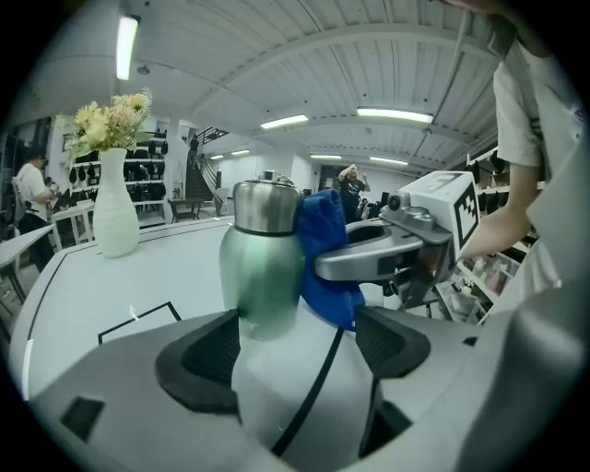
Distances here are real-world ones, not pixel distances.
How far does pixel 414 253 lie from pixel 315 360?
0.136 meters

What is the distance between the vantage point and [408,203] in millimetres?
127

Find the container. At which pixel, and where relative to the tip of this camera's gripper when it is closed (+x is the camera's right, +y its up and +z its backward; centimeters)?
(263, 253), offset (-2.7, 4.5, 3.4)

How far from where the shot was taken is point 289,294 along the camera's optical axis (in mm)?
98

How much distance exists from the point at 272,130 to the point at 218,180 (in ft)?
7.880

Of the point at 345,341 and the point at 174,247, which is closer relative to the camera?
the point at 345,341

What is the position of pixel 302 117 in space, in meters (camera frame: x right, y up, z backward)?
(0.116, 2.235, -2.084)

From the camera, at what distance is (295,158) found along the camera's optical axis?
430.5 cm

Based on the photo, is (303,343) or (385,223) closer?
(303,343)

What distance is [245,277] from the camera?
0.085 metres

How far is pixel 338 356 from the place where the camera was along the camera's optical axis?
0.107 meters

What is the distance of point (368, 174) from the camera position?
4.355 metres

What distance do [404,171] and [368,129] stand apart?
245.8cm

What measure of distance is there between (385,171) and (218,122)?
17.462 ft

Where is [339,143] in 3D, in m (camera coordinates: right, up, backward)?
(1.311, 2.893, -3.638)

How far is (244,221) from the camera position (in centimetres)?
7.6

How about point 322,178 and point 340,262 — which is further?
point 322,178

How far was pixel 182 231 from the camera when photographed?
0.326 metres
